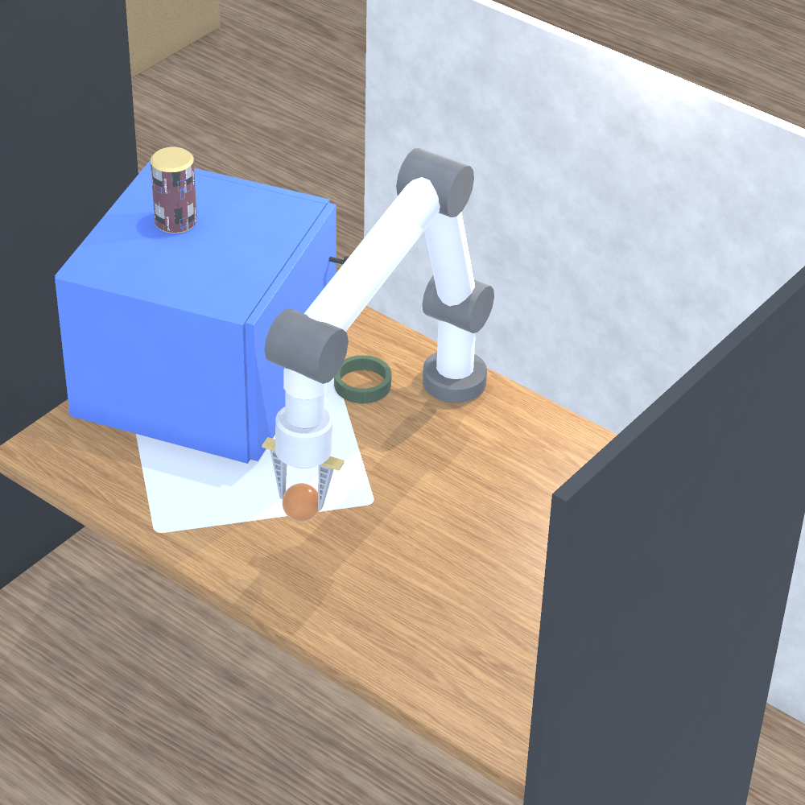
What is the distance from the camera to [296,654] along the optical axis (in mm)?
2973

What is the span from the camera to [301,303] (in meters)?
3.262

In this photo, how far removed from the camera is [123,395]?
3252 millimetres

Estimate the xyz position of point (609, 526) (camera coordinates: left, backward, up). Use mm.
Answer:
(-253, -2544, -152)

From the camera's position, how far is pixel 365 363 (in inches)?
134.58

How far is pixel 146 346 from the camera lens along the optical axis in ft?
10.391

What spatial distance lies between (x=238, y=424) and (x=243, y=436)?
24 mm

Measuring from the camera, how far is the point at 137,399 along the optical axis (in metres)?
3.246

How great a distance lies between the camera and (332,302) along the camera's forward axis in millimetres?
2878

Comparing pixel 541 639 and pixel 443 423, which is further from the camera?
pixel 443 423

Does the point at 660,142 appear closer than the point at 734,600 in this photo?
No

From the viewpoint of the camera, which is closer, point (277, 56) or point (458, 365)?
point (458, 365)

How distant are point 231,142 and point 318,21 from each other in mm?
628

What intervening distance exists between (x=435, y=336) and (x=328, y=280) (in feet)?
1.897

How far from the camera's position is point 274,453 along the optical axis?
9.856 ft

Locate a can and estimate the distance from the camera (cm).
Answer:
(174, 190), 318.2 cm

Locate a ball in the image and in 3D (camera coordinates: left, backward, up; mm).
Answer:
(300,502), at (147, -3018, -145)

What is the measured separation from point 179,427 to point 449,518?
0.450 m

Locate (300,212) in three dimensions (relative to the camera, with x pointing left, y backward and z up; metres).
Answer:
(0.161, -3.290, 0.300)
